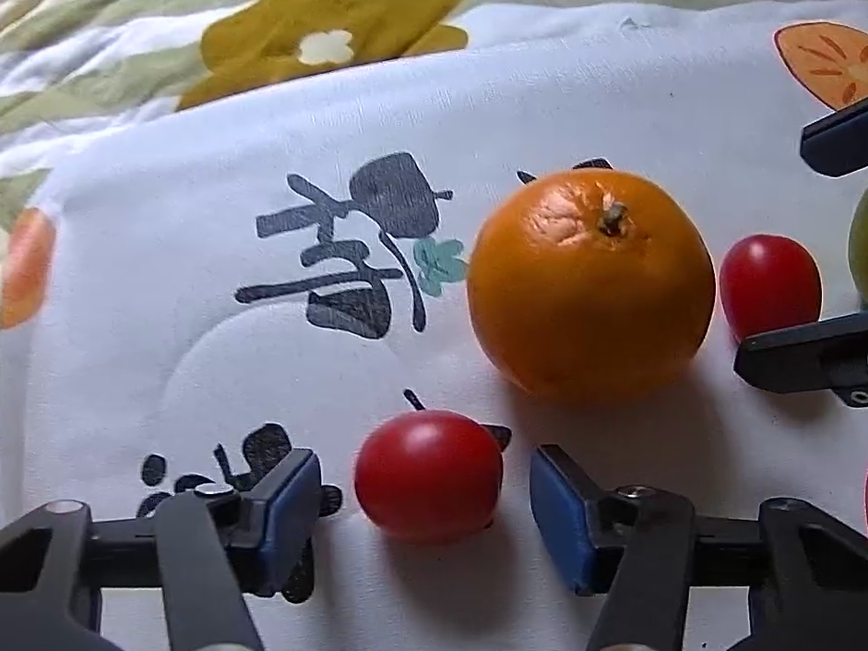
The width of the small red tomato at pixel [430, 469] is 3.3 cm.
